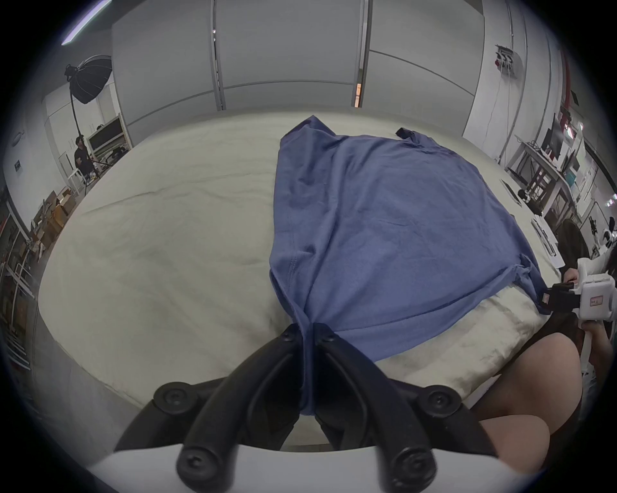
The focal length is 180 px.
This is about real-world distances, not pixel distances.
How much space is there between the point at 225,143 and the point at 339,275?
428 mm

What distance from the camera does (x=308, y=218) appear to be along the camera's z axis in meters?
0.225

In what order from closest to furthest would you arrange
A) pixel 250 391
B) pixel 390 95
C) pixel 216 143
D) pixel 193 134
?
pixel 250 391 < pixel 216 143 < pixel 193 134 < pixel 390 95

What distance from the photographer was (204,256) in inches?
7.58

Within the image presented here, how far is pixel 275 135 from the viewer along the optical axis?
1.322 feet

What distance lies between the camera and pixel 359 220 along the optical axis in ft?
0.760

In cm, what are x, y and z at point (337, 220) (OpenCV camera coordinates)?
(3.7, -3.4, 22.7)

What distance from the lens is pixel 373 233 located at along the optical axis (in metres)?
0.219

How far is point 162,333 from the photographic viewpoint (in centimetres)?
13.6

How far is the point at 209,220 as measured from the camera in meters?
0.225

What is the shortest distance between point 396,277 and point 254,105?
1.456m

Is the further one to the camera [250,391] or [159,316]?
[159,316]

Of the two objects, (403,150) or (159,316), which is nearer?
(159,316)

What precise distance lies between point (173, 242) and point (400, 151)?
1.650 ft

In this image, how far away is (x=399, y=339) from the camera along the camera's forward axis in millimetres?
136

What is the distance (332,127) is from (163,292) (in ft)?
1.837

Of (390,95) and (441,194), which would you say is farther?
(390,95)

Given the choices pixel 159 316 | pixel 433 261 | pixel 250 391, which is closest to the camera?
pixel 250 391

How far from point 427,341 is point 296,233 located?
0.597ft

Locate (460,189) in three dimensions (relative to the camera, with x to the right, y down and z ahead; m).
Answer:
(0.342, -0.131, 0.306)

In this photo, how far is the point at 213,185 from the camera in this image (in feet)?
0.895

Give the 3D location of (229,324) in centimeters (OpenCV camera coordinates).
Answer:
(-7.4, 7.2, 15.2)

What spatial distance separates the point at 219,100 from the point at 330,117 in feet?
3.348
